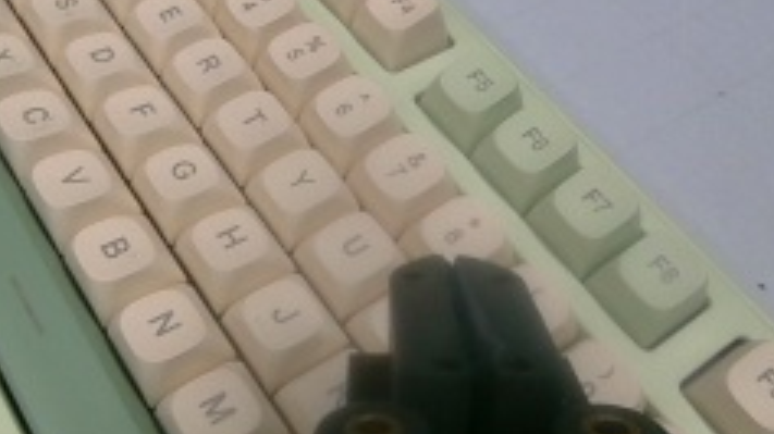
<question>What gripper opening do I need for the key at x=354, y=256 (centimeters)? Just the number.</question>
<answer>1.7</answer>
